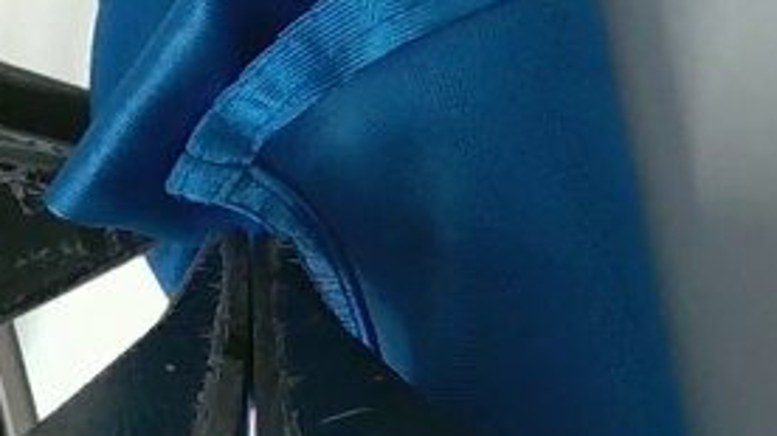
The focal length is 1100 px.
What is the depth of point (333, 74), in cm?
12.7
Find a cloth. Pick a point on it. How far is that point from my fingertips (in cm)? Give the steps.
Where the fingertips would meet: at (244, 231), depth ≈ 14.9 cm
Cloth: at (353, 57), depth ≈ 12.5 cm
Ahead = object depth - fingertip depth = 12.5 - 14.9 = -2.4 cm
Right of the fingertips ≈ 1.3 cm
Down from the fingertips ≈ -2.3 cm
Straight-line distance = √(ahead² + right² + down²) = √((-2.4)² + 1.3² + (-2.3)²) = 3.6 cm
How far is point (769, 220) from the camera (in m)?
0.110
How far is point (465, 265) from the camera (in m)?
0.121
